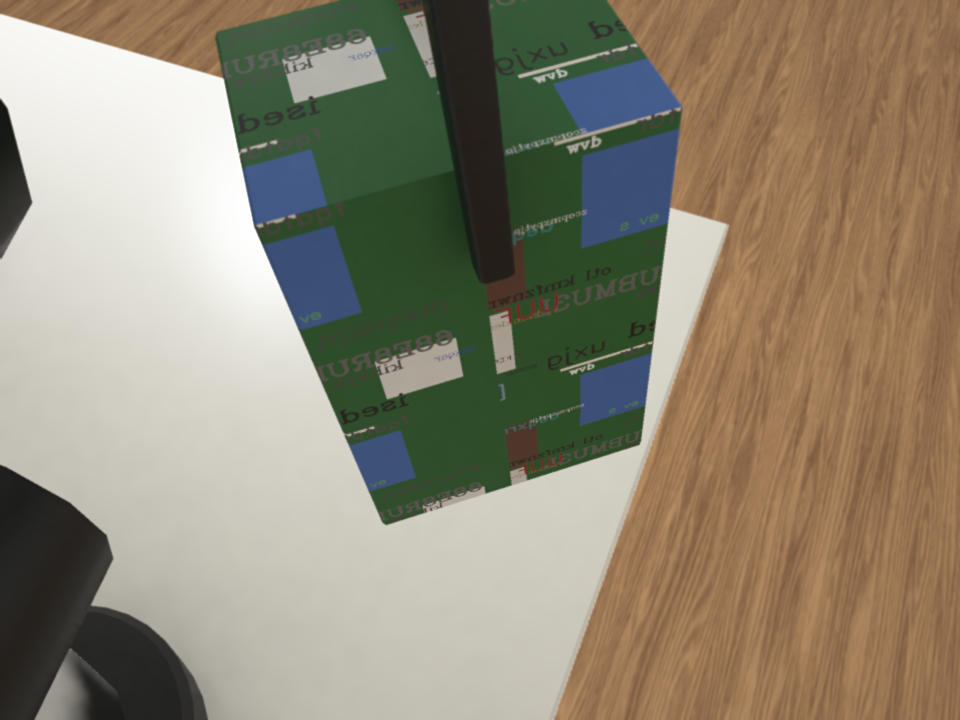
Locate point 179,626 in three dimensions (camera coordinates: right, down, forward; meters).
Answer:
(-0.147, 0.131, 0.421)

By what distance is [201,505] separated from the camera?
46.0 cm

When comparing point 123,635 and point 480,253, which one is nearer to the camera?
point 480,253

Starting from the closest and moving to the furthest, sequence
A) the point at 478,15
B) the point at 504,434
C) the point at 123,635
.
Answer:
1. the point at 478,15
2. the point at 504,434
3. the point at 123,635

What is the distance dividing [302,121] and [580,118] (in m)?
0.052

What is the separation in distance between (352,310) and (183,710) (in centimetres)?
27.0

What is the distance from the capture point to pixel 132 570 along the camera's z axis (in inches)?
17.24

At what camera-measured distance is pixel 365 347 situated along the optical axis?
18.0 cm

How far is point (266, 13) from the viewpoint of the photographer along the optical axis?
2.309 m

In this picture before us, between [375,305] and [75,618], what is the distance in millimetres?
182

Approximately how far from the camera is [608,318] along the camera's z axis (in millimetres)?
198

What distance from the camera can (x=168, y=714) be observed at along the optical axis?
14.29 inches

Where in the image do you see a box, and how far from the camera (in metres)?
[397,245], 0.160 metres

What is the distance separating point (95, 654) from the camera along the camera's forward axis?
0.378 m

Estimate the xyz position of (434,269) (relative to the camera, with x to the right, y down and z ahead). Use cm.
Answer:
(-0.9, -1.8, 16.8)

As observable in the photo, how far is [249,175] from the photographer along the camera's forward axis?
6.05 inches

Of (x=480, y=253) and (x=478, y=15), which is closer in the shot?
(x=478, y=15)

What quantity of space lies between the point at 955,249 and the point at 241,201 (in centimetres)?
168.6
